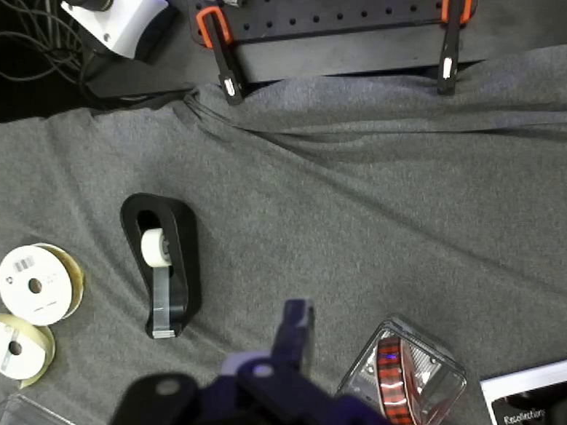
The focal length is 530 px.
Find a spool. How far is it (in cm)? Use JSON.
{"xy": [39, 273], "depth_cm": 65.5}
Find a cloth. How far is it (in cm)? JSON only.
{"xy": [460, 212], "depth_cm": 59.0}
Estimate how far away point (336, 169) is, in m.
0.60
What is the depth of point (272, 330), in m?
0.64
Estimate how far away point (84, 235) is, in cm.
65.4
